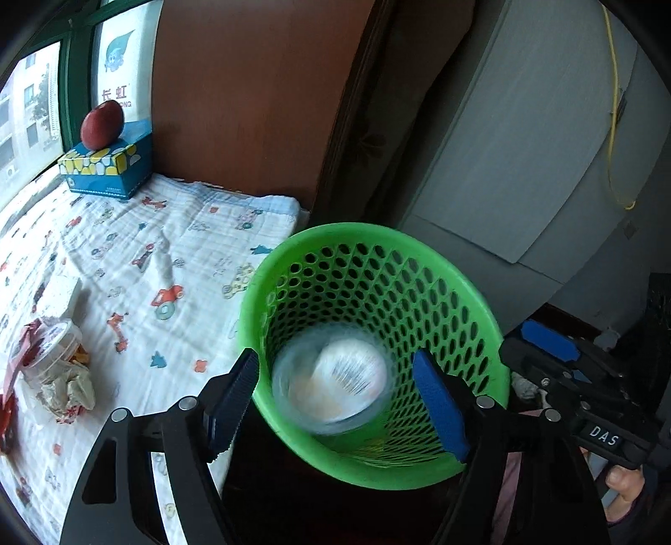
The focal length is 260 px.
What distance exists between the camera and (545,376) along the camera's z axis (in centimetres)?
10.4

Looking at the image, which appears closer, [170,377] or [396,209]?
[170,377]

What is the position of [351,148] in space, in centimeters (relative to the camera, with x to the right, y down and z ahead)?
(4.2, -34.3, 58.2)

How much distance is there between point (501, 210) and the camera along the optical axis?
1.707 ft

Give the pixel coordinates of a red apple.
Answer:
(102,124)

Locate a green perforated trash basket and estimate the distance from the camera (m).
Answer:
[336,243], 0.288 m

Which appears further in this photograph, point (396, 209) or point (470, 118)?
point (396, 209)

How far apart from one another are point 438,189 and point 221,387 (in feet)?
1.928

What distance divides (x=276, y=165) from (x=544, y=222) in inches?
25.93

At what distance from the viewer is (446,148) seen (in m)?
0.454

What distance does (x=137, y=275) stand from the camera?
23.8cm

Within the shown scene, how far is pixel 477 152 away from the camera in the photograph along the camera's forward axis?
438 millimetres

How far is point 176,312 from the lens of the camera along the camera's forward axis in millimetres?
224

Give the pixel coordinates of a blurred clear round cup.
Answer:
(331, 386)

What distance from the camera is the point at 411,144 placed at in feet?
1.915

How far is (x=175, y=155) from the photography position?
0.321m

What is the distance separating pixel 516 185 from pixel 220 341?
0.645 meters

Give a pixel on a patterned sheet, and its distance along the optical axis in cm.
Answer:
(138, 260), 24.9 cm

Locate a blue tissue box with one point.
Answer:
(107, 167)

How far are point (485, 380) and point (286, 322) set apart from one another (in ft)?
0.807

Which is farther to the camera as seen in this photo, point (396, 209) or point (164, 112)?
point (396, 209)

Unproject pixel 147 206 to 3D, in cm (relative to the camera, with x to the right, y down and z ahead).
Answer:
(-28.9, -12.2, 30.8)
